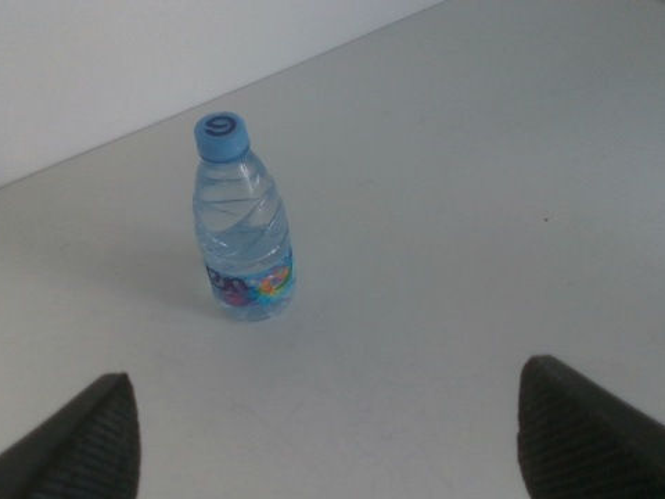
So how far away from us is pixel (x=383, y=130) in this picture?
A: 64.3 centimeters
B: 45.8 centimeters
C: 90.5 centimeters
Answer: A: 64.3 centimeters
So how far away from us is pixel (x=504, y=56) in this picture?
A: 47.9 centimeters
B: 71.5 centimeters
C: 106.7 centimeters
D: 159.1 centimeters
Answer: B: 71.5 centimeters
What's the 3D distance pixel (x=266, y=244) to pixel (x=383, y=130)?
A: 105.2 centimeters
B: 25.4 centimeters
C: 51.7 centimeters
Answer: B: 25.4 centimeters
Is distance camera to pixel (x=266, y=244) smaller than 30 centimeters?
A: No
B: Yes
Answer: A: No
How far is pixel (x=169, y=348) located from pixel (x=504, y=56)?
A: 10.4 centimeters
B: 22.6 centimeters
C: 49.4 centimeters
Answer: C: 49.4 centimeters
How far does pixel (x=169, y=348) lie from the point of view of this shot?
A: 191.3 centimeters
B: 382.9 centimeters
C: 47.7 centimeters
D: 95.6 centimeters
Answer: C: 47.7 centimeters
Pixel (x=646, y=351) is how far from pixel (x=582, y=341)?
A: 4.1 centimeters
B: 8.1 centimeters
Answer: A: 4.1 centimeters
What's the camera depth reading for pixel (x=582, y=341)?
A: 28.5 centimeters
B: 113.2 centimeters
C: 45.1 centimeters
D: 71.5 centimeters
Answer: C: 45.1 centimeters
